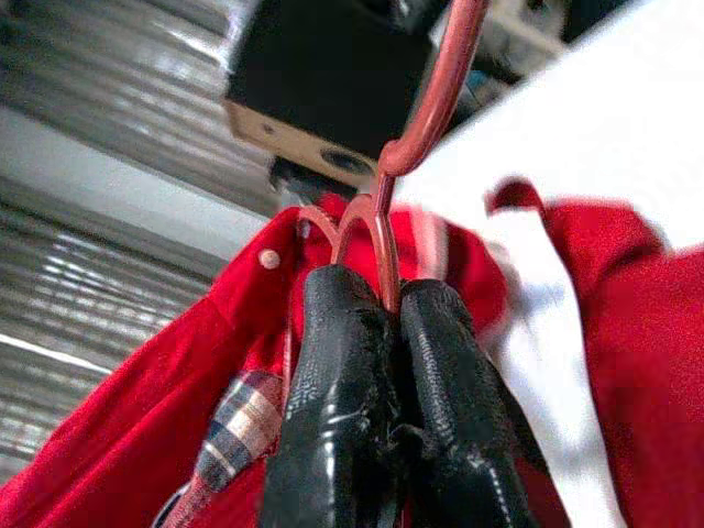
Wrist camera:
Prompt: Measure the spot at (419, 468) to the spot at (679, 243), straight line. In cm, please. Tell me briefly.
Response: Roughly 18.2 cm.

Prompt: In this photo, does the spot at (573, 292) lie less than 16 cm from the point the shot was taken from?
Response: no

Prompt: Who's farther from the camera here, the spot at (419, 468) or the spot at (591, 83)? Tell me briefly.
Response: Farther: the spot at (591, 83)

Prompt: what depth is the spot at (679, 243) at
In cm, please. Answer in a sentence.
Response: That's 18.3 cm.

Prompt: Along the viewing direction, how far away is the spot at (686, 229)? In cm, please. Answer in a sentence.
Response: The depth is 18.3 cm.

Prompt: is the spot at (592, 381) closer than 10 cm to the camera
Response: no

